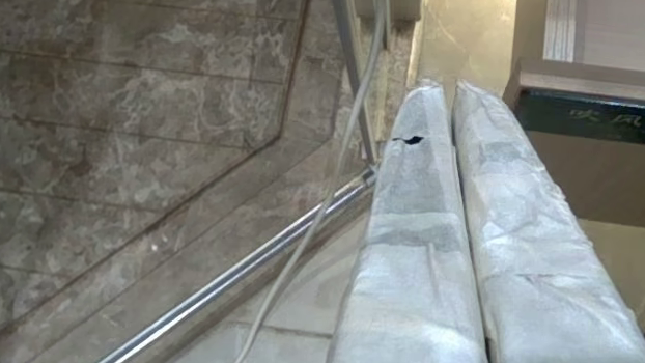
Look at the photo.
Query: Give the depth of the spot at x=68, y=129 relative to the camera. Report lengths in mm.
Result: 752 millimeters
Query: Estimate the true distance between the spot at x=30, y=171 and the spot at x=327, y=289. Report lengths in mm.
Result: 341 millimeters
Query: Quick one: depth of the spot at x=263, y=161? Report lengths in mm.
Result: 720 millimeters
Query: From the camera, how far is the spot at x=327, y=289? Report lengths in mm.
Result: 705 millimeters
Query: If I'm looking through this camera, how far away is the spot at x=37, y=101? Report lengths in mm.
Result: 766 millimeters
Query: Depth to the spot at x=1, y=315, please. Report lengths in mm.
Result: 709 millimeters
